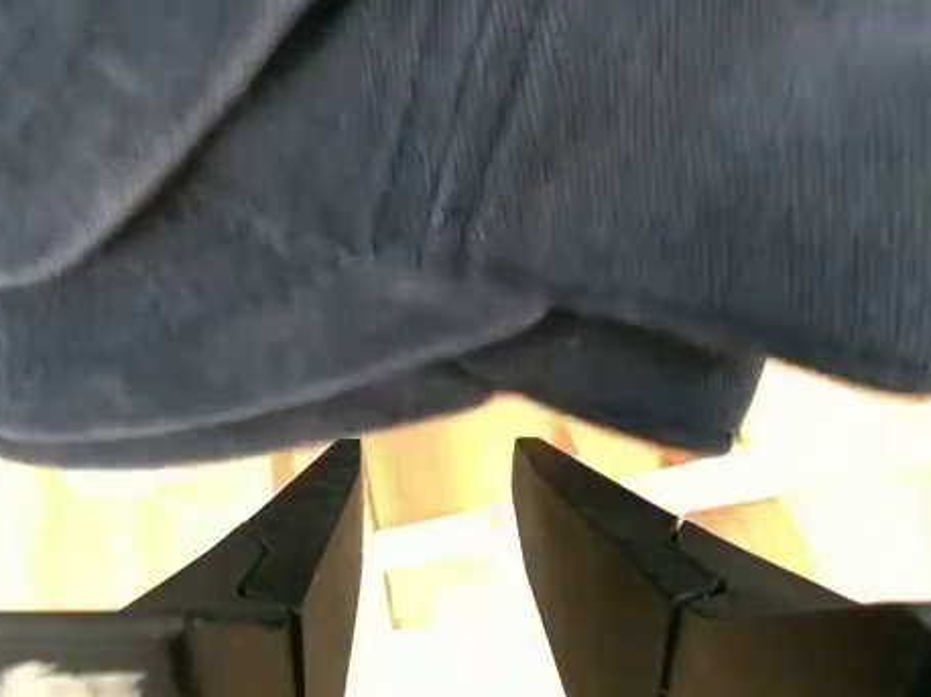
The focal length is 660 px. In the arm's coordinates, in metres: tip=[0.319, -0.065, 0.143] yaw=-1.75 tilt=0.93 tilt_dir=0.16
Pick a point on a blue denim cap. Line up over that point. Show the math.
Blue denim cap: pixel (350, 204)
Where the gripper would land: (592, 602)
Error right in the image ≈ 0.002 m
Error up in the image ≈ 0.021 m
Image right, in the arm's axes = (cos(yaw), sin(yaw)) = (cos(-1.75), sin(-1.75)) = (-0.178, -0.984)
Image up, in the arm's axes = (-sin(yaw), cos(yaw)) = (0.984, -0.178)
Move = error right × image right + error up × image up = 0.002 × (-0.178, -0.984) + 0.021 × (0.984, -0.178) = (0.020, -0.006) m
Target = tip + move = (0.319, -0.065) + (0.020, -0.006) = (0.339, -0.071) m
Distance to move = √(0.020² + (-0.006)²) = 0.021 m
Lined up before the move (within 0.02 m)? 0.021 ≥ 0.02, so no
